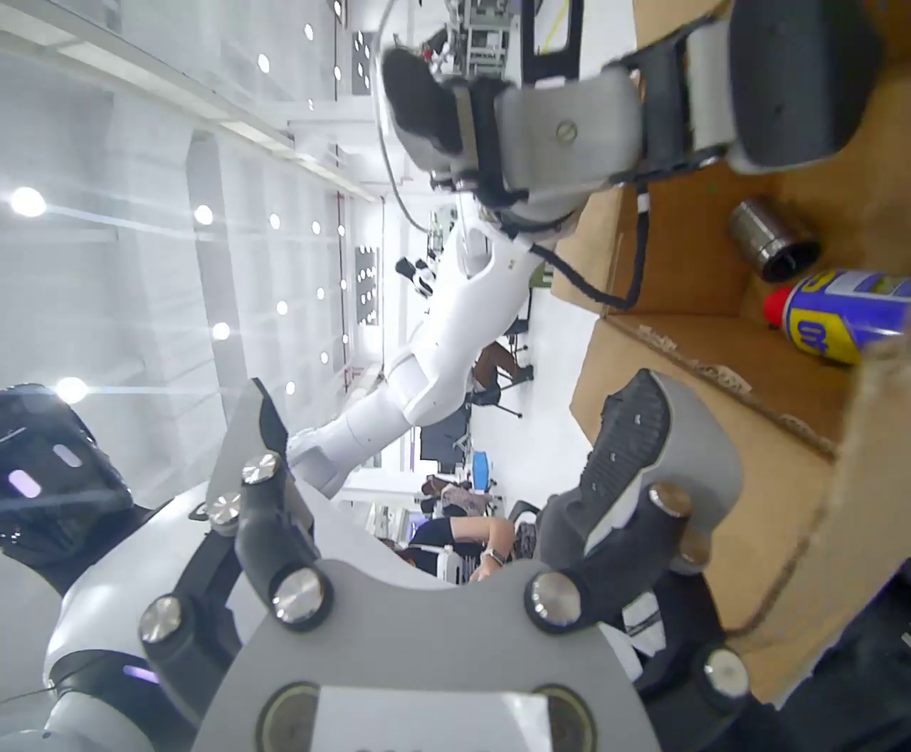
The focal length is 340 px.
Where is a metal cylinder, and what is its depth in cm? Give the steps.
Location: (773, 237)
Endpoints: (751, 266), (784, 223)
Span in the image = sqrt((784 - 751)^2 + (266 - 223)^2) = 54 px
Physical span: about 4.5 cm
Depth = focal length * physical span / span in the image = 340 * 4.5 / 54 = 28.3 cm
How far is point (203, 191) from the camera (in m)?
4.493
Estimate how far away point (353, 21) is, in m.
5.348
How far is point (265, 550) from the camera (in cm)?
6.7
